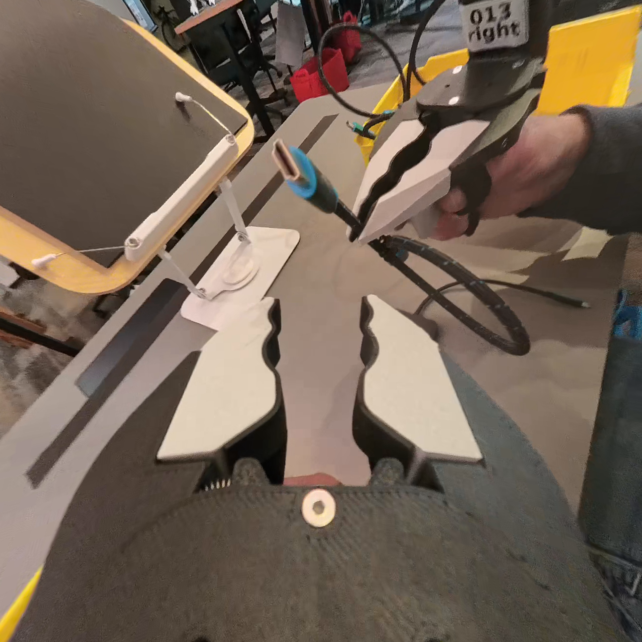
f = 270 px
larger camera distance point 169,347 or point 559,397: Point 169,347
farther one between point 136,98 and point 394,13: Point 394,13
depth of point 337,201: 5.2 inches
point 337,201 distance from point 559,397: 10.5 inches
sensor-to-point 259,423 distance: 2.7 inches
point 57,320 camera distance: 84.8 inches
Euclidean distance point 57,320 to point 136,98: 103.2 inches
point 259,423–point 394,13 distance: 182.2 inches
